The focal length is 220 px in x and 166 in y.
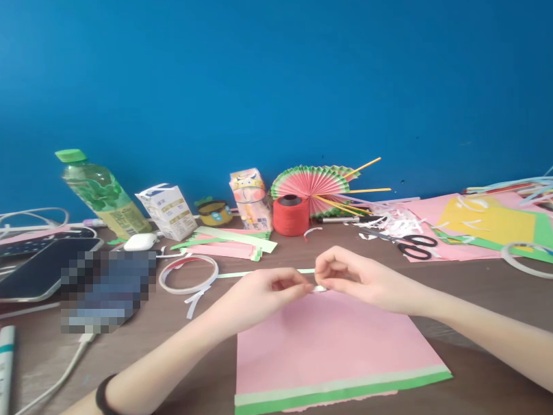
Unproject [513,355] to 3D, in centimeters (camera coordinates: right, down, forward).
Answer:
(20.5, 16.9, 16.1)

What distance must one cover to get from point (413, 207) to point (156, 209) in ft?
1.680

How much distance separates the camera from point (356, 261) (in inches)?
8.41

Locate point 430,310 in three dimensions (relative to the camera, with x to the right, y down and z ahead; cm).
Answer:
(13.7, 12.1, 17.6)

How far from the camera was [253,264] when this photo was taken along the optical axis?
35.4 cm

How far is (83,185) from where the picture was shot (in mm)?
354

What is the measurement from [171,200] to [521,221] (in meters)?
0.655

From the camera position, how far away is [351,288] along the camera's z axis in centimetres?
21.0

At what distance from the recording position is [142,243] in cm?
40.2

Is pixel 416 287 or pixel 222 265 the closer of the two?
pixel 416 287

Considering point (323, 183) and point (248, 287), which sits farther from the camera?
point (323, 183)

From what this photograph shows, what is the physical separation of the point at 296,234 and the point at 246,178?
0.173 metres

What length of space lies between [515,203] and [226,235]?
62.1 centimetres

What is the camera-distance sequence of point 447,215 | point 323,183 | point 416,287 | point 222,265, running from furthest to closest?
point 447,215 > point 323,183 > point 222,265 > point 416,287

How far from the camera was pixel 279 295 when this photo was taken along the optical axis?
0.204 metres

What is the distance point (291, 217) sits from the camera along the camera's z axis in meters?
0.386

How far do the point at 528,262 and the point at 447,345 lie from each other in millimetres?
255

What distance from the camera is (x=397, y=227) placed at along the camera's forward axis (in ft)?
1.357

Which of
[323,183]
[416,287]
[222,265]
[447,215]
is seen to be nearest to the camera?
[416,287]

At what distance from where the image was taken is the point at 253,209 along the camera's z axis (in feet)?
1.439

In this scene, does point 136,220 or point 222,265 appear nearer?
point 222,265

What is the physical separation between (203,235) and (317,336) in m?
0.290

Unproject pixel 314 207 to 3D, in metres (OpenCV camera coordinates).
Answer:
(0.080, 0.000, 0.446)
